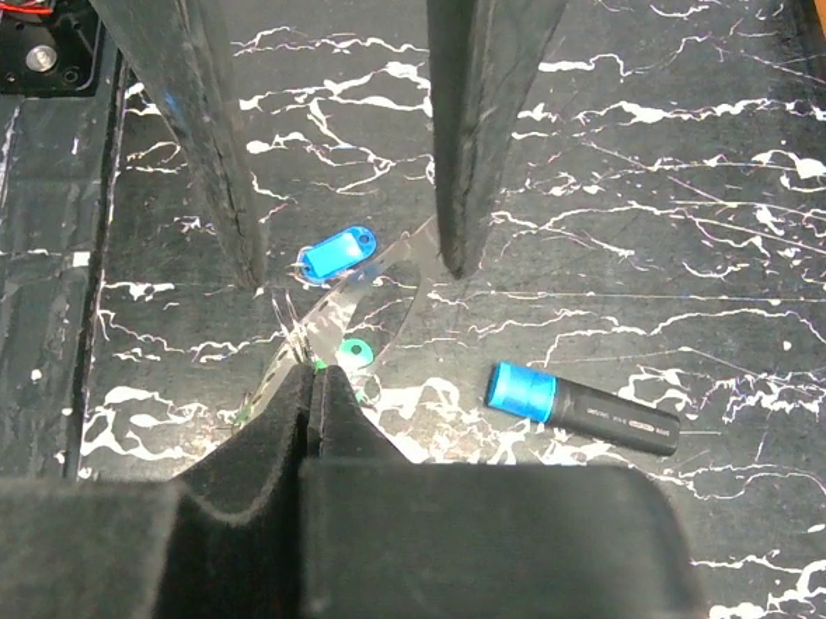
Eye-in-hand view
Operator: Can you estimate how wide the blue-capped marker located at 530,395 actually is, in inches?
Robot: 1.0
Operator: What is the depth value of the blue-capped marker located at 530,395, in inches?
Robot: 13.2
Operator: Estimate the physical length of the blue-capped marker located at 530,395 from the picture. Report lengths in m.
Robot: 0.107
